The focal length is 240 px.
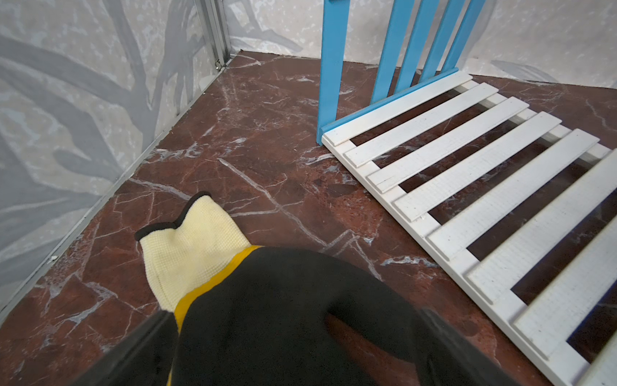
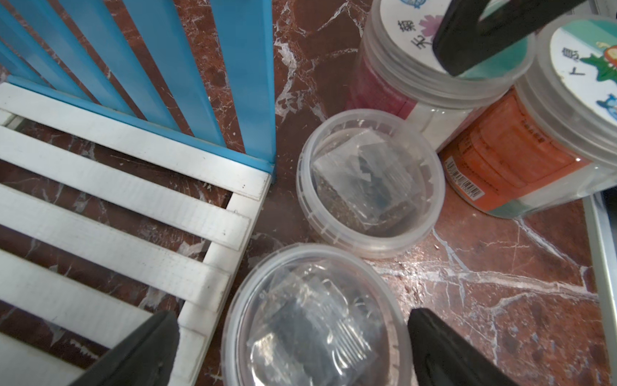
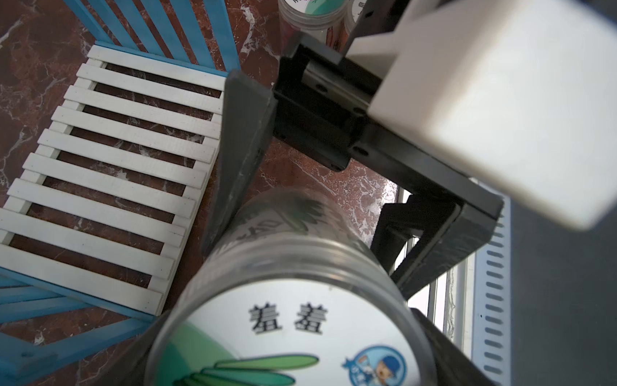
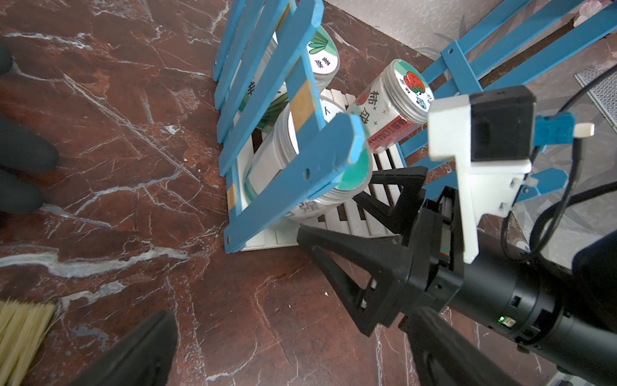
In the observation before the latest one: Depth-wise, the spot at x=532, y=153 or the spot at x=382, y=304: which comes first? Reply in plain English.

Depth-wise, of the spot at x=532, y=153 and the spot at x=382, y=304, the nearer is the spot at x=532, y=153.

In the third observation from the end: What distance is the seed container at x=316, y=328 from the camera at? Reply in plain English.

The seed container at x=316, y=328 appears at a camera distance of 3.7 inches.

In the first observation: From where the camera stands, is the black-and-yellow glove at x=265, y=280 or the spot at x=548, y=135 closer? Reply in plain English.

Measured from the camera, the closer of the black-and-yellow glove at x=265, y=280 and the spot at x=548, y=135 is the black-and-yellow glove at x=265, y=280.

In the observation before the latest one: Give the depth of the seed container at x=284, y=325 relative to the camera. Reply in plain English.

The image puts the seed container at x=284, y=325 at a depth of 2.5 inches.

